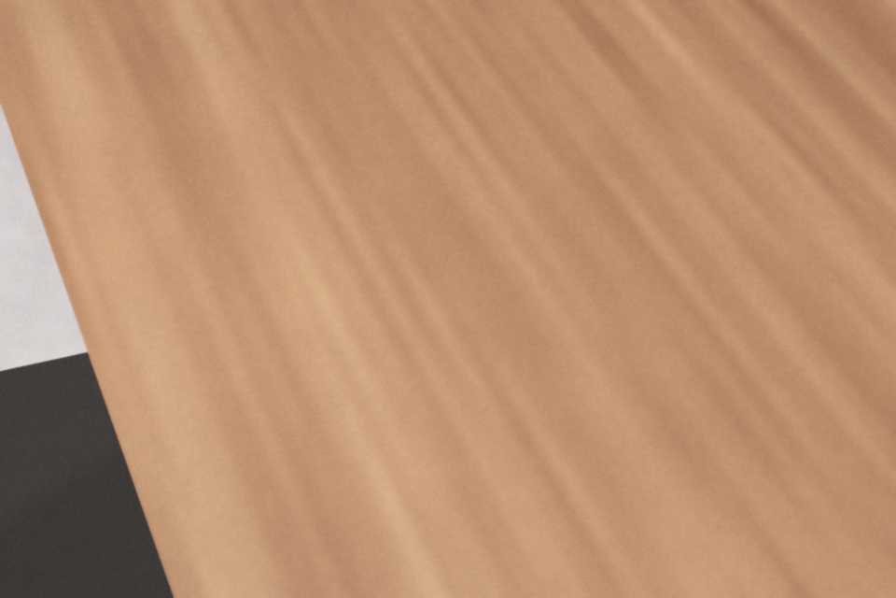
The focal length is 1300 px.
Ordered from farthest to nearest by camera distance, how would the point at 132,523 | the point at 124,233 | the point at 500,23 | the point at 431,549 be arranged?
the point at 132,523, the point at 500,23, the point at 124,233, the point at 431,549

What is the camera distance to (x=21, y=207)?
1480 mm

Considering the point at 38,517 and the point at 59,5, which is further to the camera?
the point at 38,517

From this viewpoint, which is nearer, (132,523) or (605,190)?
(605,190)

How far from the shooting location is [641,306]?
149 mm

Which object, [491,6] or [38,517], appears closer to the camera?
[491,6]

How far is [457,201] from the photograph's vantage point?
0.527ft

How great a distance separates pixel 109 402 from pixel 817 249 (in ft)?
0.274

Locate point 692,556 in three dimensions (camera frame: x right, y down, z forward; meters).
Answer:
(0.024, 0.026, 0.129)

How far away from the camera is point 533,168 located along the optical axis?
164 millimetres

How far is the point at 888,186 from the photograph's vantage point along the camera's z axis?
0.159 m

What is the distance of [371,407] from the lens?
0.466 ft

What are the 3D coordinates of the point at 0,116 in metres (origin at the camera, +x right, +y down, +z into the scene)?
(-0.545, -0.222, 1.578)

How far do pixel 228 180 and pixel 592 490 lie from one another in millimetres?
63

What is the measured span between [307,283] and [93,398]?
17.45 inches

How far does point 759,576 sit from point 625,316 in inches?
1.35

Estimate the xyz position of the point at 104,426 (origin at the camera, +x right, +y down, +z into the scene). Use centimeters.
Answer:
(-14.9, 5.5, 56.2)

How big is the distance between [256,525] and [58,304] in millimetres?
1317

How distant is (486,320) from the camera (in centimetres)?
14.9

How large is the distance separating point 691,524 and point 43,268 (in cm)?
137.4

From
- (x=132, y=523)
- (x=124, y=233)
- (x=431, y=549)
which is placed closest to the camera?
(x=431, y=549)

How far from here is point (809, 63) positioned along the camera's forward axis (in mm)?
174

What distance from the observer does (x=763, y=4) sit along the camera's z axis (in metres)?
0.182
